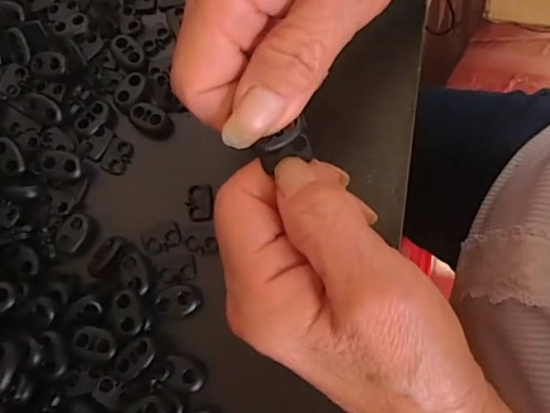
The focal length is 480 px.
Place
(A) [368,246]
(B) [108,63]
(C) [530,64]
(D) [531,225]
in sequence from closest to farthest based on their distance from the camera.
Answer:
(A) [368,246]
(B) [108,63]
(D) [531,225]
(C) [530,64]

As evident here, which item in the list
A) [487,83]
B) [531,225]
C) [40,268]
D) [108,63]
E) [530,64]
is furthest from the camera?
[487,83]

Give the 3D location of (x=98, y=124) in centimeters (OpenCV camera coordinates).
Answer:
(-9.0, -4.2, 24.4)

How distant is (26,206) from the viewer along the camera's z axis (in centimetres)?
23.6

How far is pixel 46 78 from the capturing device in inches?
9.94

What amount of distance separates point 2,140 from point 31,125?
0.018m

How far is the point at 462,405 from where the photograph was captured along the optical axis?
0.482ft

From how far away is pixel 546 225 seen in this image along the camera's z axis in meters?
0.292

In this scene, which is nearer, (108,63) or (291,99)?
(291,99)

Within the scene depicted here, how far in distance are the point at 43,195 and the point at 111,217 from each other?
0.034 m

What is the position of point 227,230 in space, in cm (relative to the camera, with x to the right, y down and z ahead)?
(-1.5, 0.8, 15.3)

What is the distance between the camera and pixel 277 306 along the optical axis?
14.3cm

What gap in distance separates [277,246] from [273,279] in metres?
0.012

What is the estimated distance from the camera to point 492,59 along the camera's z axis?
0.609 meters

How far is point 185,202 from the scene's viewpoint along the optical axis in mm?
234

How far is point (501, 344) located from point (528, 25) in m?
0.394

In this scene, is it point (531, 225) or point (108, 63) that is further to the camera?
point (531, 225)

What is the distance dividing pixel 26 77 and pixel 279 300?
201mm

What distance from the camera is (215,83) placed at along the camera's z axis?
0.517ft

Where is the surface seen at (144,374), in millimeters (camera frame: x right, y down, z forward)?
(-56, 72, 204)

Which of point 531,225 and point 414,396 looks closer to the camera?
point 414,396

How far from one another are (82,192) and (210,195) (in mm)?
66

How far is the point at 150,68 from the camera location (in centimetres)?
25.4
